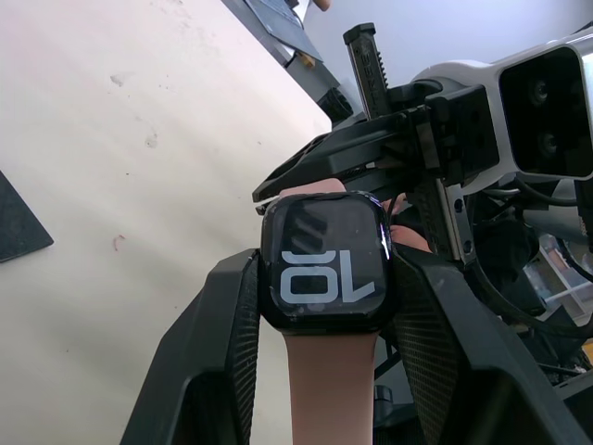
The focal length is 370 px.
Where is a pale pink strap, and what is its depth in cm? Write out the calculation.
Position in the image: (330, 366)
Opposite edges: (290, 389), (372, 389)
Apparent span = 372 - 290 = 82 px
Actual span ≈ 2.1 cm
Distance from the camera = focal length · actual span / apparent span = 370 · 2.1 / 82 = 9.5 cm
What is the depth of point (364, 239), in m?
0.092
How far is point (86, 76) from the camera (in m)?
0.262
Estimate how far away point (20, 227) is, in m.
0.168
